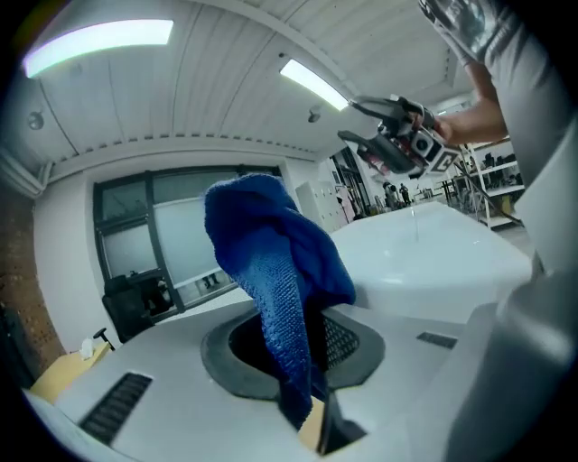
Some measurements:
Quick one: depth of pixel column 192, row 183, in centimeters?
It's 209 centimeters away.
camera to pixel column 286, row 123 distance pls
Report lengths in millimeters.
2173 millimeters from the camera.
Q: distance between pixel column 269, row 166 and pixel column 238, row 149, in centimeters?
Looks like 104 centimeters.
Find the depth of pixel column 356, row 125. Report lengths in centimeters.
The depth is 266 centimeters.
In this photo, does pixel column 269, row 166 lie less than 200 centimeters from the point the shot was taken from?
no
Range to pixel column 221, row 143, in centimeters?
200 centimeters from the camera.
